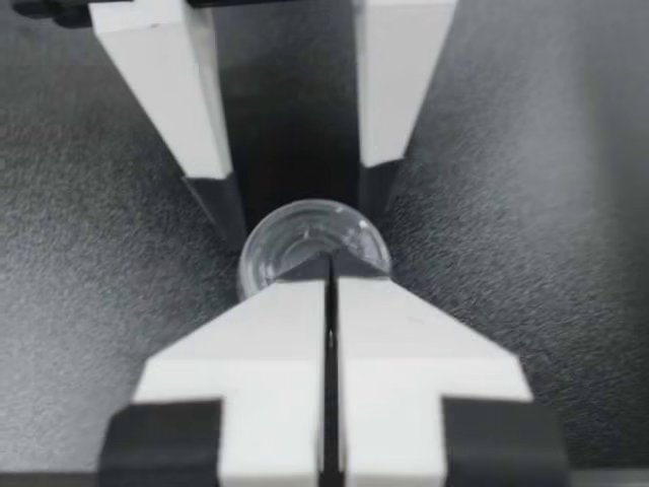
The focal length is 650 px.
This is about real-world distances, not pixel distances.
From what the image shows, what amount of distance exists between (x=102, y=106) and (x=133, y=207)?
0.048 metres

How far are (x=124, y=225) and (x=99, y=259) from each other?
0.015 m

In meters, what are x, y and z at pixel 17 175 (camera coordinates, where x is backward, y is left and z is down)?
(-0.240, 0.113, -0.029)

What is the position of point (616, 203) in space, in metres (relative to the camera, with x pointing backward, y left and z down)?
(-0.232, -0.106, -0.018)

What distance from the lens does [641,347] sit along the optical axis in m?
0.211

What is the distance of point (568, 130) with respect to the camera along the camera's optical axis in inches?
9.58

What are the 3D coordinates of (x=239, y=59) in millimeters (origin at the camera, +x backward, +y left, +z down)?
(-258, 33, -77)

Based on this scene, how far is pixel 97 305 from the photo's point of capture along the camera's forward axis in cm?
21.9

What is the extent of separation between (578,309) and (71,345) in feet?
0.555

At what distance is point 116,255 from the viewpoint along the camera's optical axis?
0.226m

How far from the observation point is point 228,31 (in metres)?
0.263

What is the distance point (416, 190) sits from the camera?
23.4 cm

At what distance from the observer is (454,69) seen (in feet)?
0.838

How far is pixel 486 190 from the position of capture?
23.3 cm

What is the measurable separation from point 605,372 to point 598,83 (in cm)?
11.5

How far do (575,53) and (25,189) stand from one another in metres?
0.219

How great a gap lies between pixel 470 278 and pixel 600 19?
129mm

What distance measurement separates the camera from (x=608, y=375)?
0.207 m
